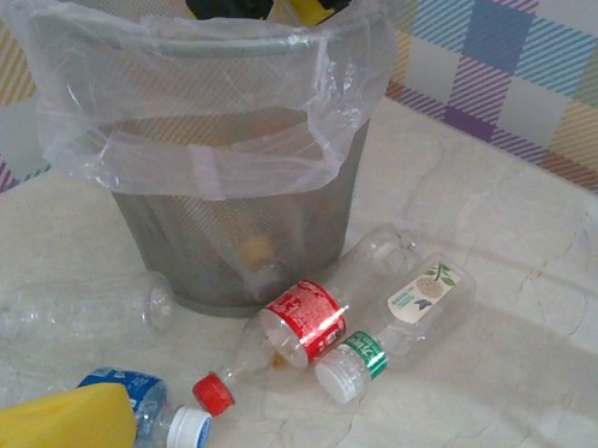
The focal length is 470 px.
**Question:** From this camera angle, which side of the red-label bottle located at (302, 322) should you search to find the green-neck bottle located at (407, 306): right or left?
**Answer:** right

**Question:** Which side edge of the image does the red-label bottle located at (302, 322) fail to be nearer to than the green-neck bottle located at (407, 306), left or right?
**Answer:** right

